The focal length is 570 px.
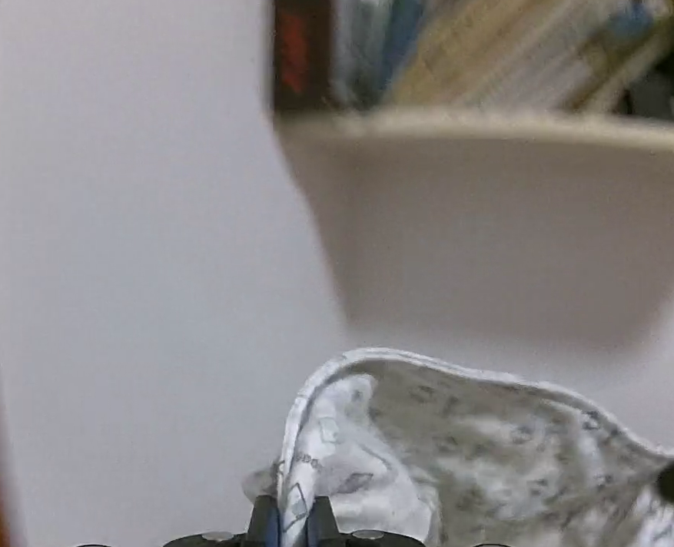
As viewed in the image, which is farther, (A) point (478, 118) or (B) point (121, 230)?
(A) point (478, 118)

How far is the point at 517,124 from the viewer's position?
1.667ft

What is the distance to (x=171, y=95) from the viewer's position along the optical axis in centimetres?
37.5

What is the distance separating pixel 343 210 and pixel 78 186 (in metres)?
0.443

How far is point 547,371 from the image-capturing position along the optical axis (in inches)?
27.78

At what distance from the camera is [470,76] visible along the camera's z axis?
0.533 m

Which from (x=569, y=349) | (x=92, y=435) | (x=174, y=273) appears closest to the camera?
(x=92, y=435)

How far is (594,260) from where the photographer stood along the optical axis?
0.680m

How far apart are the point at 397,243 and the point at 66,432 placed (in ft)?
1.808

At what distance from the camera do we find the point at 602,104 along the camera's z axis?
0.516 m

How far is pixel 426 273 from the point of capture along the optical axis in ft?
2.469

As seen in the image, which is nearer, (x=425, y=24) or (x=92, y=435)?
(x=92, y=435)

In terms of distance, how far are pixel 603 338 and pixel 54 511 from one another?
0.650 meters

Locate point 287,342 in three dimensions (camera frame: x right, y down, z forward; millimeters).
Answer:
(-48, 67, 561)

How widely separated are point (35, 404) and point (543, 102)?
0.498 m

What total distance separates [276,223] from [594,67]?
351 mm

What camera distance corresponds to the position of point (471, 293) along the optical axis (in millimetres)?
735

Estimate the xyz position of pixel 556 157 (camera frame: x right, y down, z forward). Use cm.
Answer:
(27.3, -15.1, 67.2)

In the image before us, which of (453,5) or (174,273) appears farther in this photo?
(453,5)

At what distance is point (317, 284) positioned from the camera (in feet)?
2.076

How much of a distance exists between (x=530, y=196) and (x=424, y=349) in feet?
0.812

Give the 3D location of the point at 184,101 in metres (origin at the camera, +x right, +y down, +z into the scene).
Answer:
(-0.106, -0.127, 0.392)

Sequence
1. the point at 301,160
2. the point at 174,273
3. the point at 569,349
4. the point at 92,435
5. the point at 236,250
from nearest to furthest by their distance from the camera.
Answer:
1. the point at 92,435
2. the point at 174,273
3. the point at 236,250
4. the point at 301,160
5. the point at 569,349
